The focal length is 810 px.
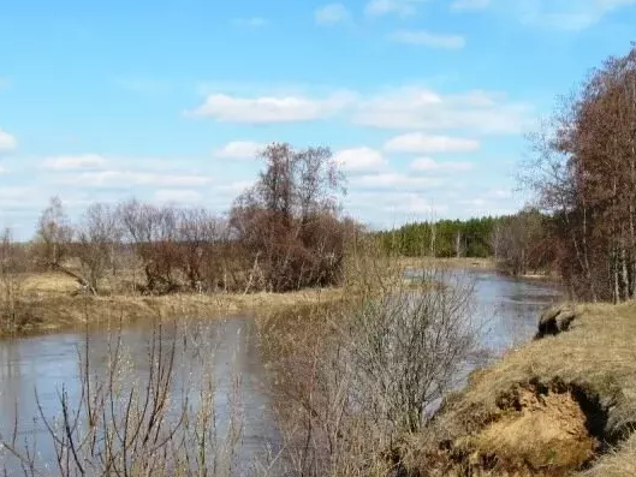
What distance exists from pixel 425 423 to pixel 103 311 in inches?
599

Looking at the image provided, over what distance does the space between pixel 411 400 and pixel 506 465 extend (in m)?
2.58

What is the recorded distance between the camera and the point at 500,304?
30.0 m

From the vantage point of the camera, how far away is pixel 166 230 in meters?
20.0

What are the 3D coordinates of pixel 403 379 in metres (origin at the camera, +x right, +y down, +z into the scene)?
(1.29, 2.13, 12.02)

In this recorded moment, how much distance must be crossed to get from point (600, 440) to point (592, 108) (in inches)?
626

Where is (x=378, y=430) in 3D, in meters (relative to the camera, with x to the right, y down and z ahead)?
(0.43, 1.37, 5.63)

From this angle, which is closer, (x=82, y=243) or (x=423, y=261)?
(x=423, y=261)

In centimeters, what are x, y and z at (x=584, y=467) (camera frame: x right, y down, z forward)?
(291, 250, 859)

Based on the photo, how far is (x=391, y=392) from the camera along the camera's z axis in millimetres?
11786

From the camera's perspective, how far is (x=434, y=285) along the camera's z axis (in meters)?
12.3

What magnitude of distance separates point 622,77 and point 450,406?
15846 mm

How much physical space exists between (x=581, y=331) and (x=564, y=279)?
506 inches

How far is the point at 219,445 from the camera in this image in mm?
5204

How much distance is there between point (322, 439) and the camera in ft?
15.4

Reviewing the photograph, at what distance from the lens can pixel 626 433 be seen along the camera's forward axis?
8.57 metres

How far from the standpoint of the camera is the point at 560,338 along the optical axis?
14.0m

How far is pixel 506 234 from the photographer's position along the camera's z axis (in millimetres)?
58785

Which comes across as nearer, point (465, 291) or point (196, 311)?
point (196, 311)

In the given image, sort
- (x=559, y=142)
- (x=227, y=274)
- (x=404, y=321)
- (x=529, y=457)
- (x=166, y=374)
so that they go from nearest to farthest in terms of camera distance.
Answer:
1. (x=166, y=374)
2. (x=227, y=274)
3. (x=529, y=457)
4. (x=404, y=321)
5. (x=559, y=142)

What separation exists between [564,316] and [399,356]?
652 centimetres

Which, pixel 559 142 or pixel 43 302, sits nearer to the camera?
pixel 559 142

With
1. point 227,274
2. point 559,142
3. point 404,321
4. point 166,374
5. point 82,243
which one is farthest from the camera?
point 82,243
